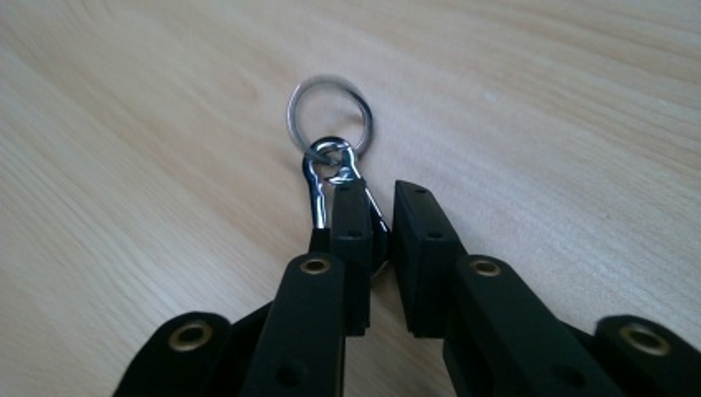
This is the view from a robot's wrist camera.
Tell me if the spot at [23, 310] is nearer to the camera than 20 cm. Yes.
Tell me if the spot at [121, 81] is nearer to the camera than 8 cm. No.
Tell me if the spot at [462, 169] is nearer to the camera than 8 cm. No.
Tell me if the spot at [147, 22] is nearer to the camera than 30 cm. Yes.
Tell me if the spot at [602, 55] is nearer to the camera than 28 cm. Yes.
